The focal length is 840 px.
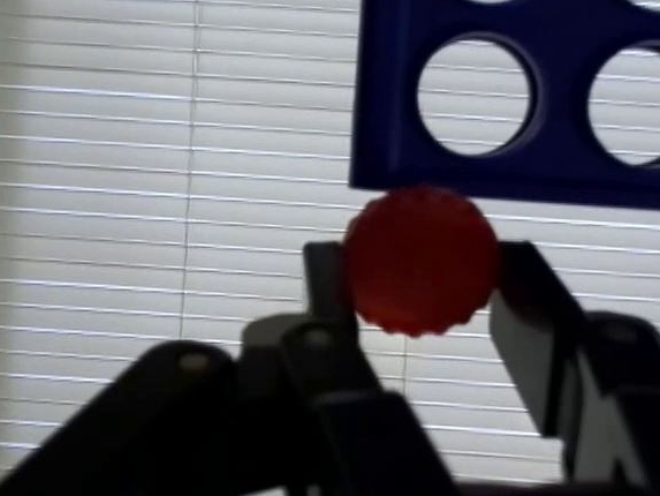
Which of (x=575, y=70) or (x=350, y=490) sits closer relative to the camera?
(x=350, y=490)

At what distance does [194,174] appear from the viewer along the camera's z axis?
2.471 ft

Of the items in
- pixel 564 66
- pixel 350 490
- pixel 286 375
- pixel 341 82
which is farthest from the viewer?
pixel 341 82

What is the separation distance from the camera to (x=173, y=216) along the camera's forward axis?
0.76 meters

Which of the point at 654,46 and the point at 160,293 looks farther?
the point at 160,293

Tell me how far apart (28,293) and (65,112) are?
170mm

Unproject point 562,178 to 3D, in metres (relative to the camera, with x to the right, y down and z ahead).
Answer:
(0.049, -0.015, 0.183)

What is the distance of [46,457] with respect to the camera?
0.10 meters

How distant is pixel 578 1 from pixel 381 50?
0.04m

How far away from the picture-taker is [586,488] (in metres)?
0.10

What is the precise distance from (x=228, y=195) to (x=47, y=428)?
27.6 centimetres

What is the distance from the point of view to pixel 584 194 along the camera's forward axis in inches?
7.20

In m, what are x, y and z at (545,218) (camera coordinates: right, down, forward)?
(0.191, -0.027, 0.769)

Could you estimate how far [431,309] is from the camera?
6.33 inches

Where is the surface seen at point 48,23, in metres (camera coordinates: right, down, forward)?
(-0.252, -0.201, 0.730)

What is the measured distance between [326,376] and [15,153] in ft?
2.29

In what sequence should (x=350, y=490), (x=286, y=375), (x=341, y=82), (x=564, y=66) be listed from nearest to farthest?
(x=350, y=490), (x=286, y=375), (x=564, y=66), (x=341, y=82)

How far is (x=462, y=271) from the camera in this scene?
0.16m

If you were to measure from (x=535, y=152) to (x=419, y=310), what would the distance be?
0.154 feet

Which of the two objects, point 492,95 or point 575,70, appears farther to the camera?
point 492,95

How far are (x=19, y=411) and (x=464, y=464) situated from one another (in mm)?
415

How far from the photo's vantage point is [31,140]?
0.74 metres

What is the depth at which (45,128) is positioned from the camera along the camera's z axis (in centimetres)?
74.3
